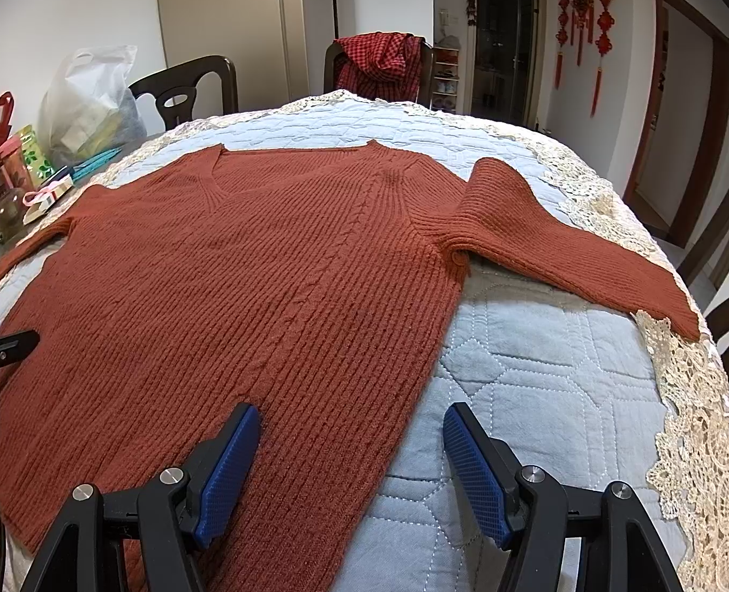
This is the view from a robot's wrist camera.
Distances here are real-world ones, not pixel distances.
| distance between the point at [489, 210] and the point at [286, 247] | 120 millimeters |
| the point at [493, 578] observed depth | 69 millimeters |
| sensor-to-point at [489, 210] distance | 179 millimeters |
| est. distance the point at [493, 578] to the point at [523, 234] | 177 millimeters |
| the point at [175, 432] range from camera | 101 millimeters |
| depth at the point at [136, 503] | 54 millimeters |
| the point at [483, 543] observed depth | 79 millimeters |
| the point at [286, 247] observed depth | 186 millimeters |
